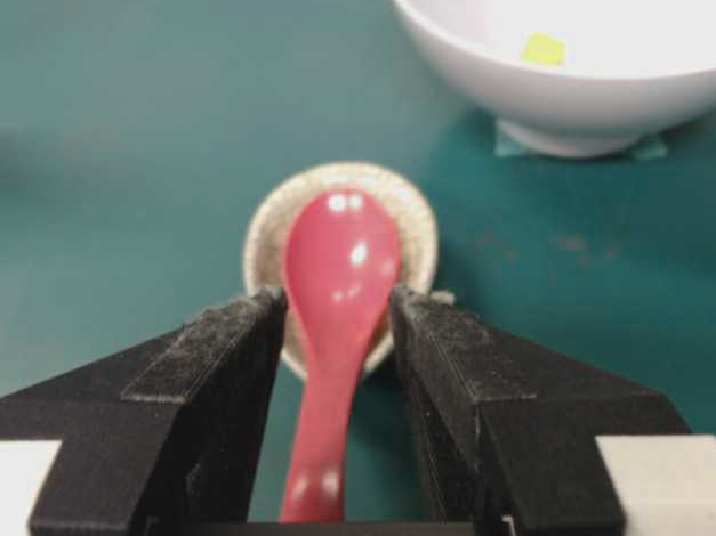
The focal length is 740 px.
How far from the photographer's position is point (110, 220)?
29.3 cm

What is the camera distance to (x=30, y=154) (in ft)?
1.066

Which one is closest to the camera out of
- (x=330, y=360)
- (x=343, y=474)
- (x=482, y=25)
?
(x=343, y=474)

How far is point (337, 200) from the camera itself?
0.255 metres

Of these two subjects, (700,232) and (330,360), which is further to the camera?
(700,232)

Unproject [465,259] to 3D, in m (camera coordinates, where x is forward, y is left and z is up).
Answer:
(0.269, -0.039, 0.003)

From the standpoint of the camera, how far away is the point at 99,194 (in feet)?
0.998

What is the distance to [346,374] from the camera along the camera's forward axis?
0.197m

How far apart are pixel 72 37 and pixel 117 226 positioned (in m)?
0.151

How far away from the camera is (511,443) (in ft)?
0.274

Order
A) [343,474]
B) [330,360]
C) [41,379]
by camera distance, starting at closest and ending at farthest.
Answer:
[343,474], [330,360], [41,379]

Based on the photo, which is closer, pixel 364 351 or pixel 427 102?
pixel 364 351

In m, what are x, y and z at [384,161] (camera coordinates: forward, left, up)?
(0.306, -0.011, 0.044)

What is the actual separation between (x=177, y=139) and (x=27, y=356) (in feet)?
0.387

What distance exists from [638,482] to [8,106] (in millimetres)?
348

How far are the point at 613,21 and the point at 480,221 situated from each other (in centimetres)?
12.8

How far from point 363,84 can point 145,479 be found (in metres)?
0.287

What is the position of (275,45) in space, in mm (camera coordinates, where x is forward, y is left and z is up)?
(369, 41, 111)

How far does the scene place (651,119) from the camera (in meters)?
0.238

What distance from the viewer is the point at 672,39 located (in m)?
0.318

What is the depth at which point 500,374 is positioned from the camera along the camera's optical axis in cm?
10.2

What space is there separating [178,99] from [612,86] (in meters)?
0.201

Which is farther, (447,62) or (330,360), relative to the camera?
(447,62)
